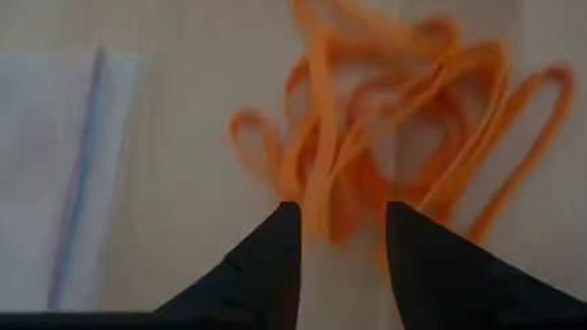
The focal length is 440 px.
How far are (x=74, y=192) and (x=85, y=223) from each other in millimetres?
13

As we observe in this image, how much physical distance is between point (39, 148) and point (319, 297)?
124 millimetres

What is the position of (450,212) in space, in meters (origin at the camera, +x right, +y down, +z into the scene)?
(0.052, 0.015, 0.140)

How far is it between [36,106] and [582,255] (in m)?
0.206

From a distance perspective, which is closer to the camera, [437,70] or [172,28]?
[437,70]

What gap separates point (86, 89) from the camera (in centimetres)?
17.6

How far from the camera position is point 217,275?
7.0 cm

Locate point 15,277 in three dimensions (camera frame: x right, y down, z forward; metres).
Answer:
(-0.104, 0.042, 0.166)

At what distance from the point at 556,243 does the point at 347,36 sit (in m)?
0.098

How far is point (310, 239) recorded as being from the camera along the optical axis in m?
0.148

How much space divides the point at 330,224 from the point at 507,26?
0.094 metres

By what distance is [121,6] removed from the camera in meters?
0.181

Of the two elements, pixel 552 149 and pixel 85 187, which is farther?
pixel 85 187

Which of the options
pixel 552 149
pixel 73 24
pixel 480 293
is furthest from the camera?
pixel 73 24

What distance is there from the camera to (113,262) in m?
0.160

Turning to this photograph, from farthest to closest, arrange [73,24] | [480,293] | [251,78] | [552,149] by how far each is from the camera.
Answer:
[73,24] → [251,78] → [552,149] → [480,293]

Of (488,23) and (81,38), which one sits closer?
(488,23)

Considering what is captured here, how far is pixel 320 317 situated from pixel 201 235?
5.0 cm

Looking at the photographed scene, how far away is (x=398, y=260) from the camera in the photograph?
95 millimetres

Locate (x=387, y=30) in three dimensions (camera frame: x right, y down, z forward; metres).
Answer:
(0.035, -0.050, 0.156)

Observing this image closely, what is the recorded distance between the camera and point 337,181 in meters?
0.146

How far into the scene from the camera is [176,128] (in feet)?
0.542

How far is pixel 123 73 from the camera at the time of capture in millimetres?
174
